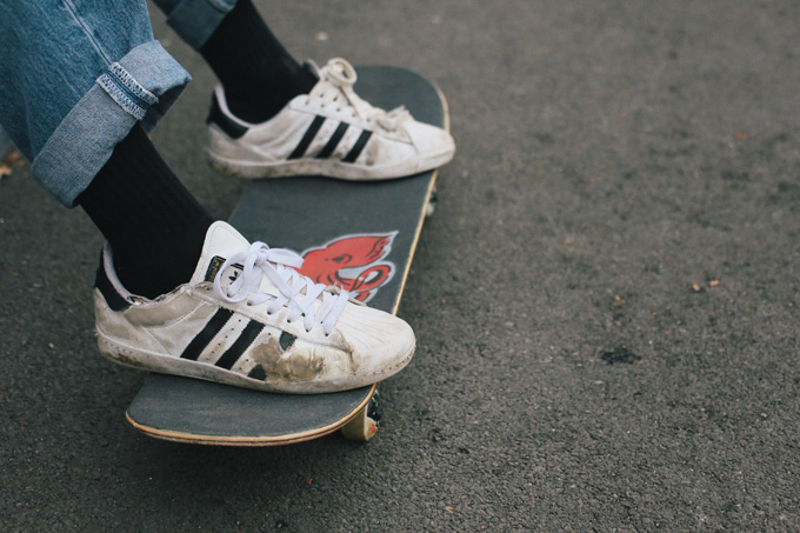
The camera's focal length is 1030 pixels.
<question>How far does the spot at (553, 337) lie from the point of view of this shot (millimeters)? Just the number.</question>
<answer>1056</answer>
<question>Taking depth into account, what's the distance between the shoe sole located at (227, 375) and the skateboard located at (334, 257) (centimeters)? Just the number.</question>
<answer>22</answer>
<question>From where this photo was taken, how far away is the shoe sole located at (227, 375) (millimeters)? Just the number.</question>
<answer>905</answer>
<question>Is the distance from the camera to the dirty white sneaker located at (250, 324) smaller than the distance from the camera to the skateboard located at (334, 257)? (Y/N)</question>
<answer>Y.</answer>
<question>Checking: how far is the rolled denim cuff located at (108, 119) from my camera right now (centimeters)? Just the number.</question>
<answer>82</answer>
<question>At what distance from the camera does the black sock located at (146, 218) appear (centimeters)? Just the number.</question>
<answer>88</answer>
